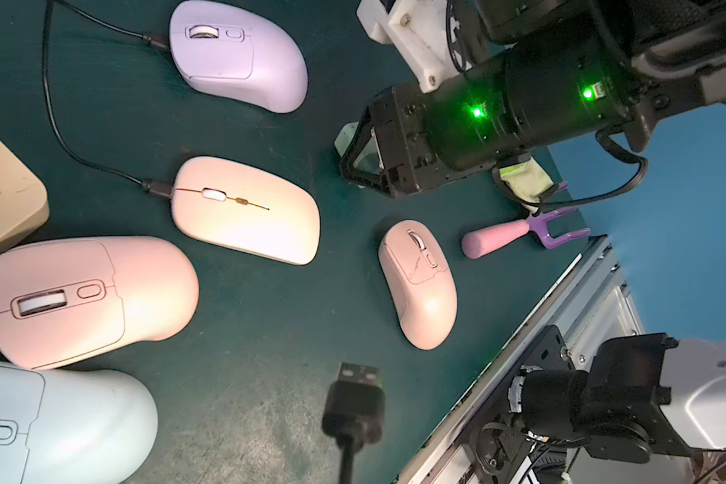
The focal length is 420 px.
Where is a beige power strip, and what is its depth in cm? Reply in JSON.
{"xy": [0, 214], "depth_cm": 20.9}
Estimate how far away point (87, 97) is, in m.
0.265
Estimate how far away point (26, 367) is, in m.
0.201
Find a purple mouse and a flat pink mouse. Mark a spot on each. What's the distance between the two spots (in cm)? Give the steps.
Purple mouse: at (237, 57), depth ≈ 29.5 cm
Flat pink mouse: at (248, 209), depth ≈ 28.7 cm
Gap in the image plane ≈ 10.0 cm
Depth gap = 29.5 - 28.7 = 0.8 cm
Total distance = √(gap in the image plane² + depth gap²) = √(10.0² + 0.8²) = 10.0 cm
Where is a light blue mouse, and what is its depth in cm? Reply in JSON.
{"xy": [21, 428], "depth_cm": 19.7}
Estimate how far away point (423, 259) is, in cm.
36.3
